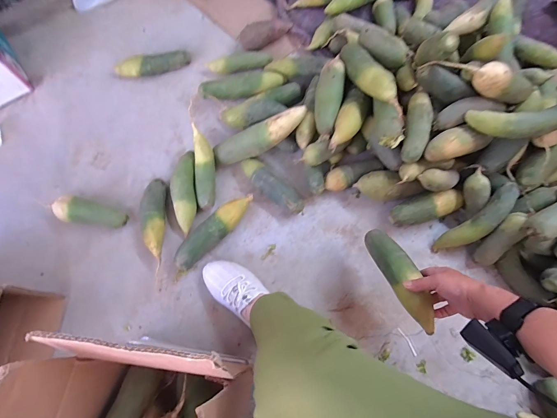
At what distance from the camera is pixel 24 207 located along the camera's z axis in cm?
82.3

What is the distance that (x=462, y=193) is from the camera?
0.730 meters

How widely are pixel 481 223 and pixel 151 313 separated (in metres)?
0.755

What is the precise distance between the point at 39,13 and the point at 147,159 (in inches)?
28.28

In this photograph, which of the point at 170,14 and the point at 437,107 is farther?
the point at 170,14

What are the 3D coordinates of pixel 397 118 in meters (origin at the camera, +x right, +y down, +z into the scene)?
(0.255, -0.195, 0.679)

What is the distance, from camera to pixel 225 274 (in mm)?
690

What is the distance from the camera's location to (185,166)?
78.3 centimetres

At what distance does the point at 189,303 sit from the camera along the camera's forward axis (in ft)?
2.355

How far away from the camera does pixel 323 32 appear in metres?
0.944

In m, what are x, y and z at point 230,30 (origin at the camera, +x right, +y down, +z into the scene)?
(-0.160, -0.593, 1.050)

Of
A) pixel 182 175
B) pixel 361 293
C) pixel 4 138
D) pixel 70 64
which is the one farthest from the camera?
pixel 70 64

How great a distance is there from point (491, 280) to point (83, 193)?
1.019 meters

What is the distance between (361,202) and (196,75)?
63.0 centimetres

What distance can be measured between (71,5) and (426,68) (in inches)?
46.49

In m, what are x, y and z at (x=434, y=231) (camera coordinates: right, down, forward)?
(0.376, 0.055, 0.761)

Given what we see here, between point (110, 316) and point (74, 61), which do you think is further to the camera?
point (74, 61)

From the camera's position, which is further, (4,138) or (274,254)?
(4,138)

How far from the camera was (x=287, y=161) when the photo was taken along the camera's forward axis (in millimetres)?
832

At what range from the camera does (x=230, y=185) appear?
82.5 centimetres

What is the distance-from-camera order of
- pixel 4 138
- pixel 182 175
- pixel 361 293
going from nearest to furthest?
pixel 361 293, pixel 182 175, pixel 4 138

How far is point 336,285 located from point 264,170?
0.320m

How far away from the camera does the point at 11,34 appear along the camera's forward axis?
1.031m
